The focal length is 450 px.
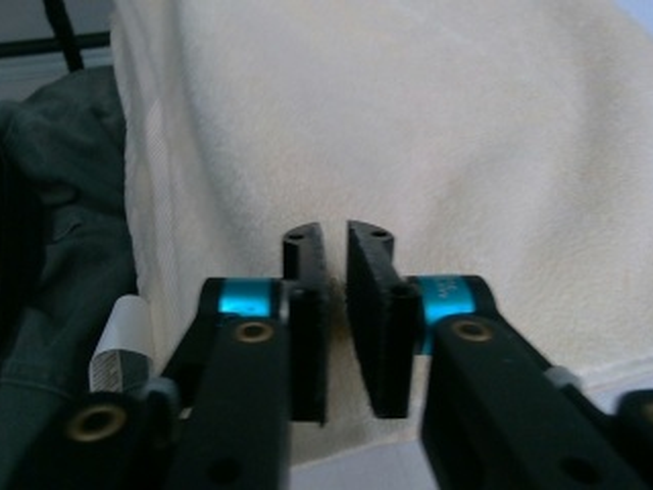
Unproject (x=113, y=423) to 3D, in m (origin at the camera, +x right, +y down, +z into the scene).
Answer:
(-0.026, 0.022, 0.053)

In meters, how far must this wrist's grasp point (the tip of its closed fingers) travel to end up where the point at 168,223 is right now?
0.10

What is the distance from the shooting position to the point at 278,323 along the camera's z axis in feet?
0.23

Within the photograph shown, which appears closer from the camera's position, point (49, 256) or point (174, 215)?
point (174, 215)

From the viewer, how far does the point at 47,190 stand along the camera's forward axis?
0.30 meters

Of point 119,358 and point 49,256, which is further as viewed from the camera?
point 49,256

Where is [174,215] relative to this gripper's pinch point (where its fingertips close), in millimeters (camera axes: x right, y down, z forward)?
(-66, -19, 78)

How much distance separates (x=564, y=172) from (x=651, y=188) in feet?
0.13

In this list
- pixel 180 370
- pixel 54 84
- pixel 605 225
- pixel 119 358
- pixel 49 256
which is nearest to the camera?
pixel 180 370

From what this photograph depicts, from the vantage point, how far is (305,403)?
0.08 m

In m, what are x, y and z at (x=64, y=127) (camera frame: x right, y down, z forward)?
(-0.199, -0.089, 0.319)

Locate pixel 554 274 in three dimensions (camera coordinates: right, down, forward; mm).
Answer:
(99, 13, 203)

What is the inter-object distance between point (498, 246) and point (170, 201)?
149 mm

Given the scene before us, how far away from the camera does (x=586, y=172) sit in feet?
0.76

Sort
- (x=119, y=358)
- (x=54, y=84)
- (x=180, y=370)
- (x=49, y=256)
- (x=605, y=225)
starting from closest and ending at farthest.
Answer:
1. (x=180, y=370)
2. (x=119, y=358)
3. (x=605, y=225)
4. (x=49, y=256)
5. (x=54, y=84)

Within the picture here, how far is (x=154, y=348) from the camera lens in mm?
181

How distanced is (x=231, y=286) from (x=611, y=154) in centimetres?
22.8

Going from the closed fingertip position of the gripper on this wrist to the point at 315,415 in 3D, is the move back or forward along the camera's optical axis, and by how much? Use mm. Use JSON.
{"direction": "back", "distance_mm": 31}

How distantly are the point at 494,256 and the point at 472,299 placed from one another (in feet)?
0.42

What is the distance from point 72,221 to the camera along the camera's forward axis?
0.29m

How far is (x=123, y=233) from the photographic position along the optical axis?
0.29 meters

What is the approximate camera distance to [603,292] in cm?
20.1

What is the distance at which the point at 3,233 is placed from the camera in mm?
240

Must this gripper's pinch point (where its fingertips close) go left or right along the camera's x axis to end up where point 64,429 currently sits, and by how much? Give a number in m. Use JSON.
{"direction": "left", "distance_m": 0.030}

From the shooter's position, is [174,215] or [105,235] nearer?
[174,215]

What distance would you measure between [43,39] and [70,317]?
1343mm

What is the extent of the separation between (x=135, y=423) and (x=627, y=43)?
0.35m
